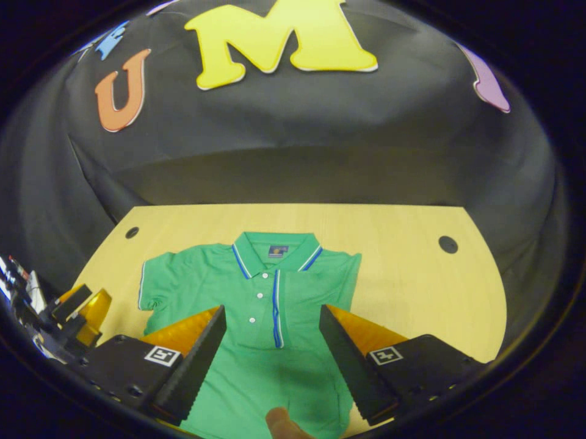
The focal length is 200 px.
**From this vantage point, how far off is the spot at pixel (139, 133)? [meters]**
Around 0.353 meters

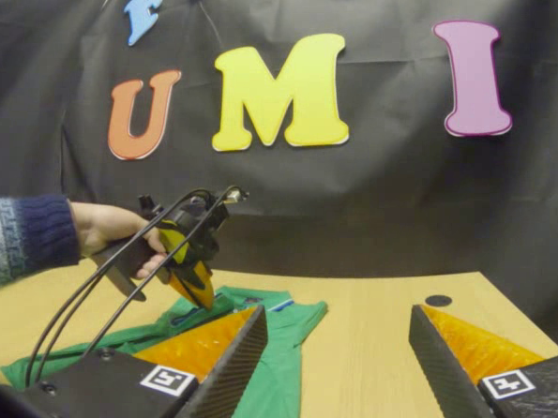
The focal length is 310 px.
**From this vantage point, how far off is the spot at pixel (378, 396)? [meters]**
Around 0.277 meters

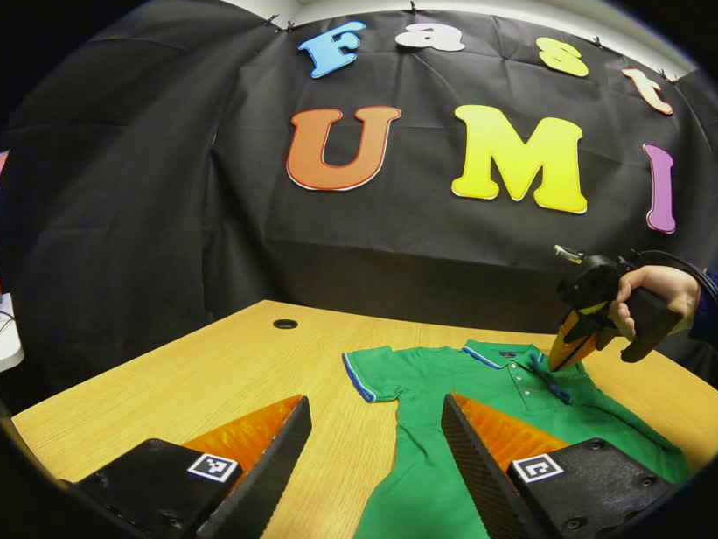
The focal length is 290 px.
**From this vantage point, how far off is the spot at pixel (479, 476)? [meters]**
Around 0.069 meters

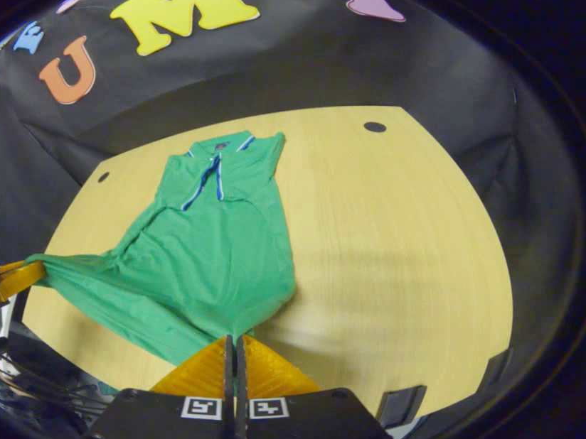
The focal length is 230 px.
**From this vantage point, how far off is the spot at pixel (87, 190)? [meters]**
Around 0.556 meters

